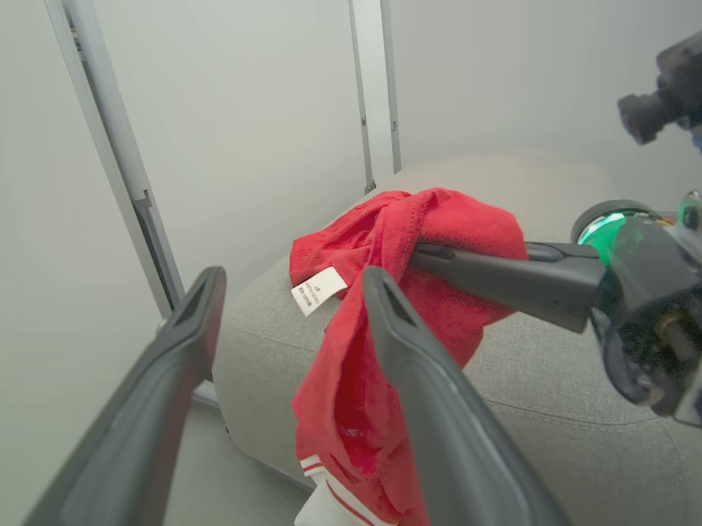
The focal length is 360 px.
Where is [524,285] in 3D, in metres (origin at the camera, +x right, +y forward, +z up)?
(0.070, 0.154, -0.009)

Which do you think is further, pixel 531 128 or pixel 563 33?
pixel 531 128

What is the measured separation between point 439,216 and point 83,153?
0.623m

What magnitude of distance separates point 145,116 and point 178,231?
0.236 metres

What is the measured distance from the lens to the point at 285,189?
1050mm

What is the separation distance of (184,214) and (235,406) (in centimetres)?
42.9

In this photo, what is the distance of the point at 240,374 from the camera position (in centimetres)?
47.8

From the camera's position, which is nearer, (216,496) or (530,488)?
(530,488)

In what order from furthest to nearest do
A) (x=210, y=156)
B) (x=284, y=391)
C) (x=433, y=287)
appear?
(x=210, y=156), (x=284, y=391), (x=433, y=287)

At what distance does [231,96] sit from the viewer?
810 millimetres

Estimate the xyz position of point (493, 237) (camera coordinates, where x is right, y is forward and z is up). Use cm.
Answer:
(6.1, 16.2, 1.1)

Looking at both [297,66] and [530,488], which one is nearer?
[530,488]

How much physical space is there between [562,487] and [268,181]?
87.4 centimetres

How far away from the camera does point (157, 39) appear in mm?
621

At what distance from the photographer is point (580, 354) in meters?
0.354

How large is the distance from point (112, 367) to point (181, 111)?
0.525 m

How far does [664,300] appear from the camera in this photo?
0.443 feet

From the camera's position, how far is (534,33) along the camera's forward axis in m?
1.029

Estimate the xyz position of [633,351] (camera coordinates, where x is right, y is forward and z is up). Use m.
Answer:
(0.106, 0.145, -0.033)

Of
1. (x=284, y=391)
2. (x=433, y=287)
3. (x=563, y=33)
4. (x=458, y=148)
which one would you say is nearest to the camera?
(x=433, y=287)

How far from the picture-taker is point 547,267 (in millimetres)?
152

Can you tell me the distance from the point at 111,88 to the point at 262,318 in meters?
0.489

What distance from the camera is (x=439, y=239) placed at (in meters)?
0.168
